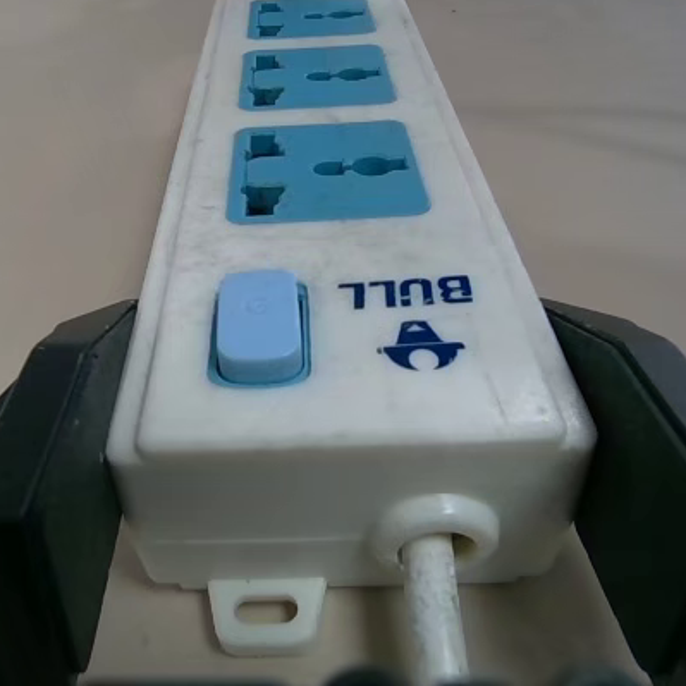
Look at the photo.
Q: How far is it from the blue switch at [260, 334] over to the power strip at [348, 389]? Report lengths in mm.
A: 12 millimetres
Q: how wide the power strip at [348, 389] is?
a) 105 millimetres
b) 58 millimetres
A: b
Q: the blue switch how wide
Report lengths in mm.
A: 10 millimetres
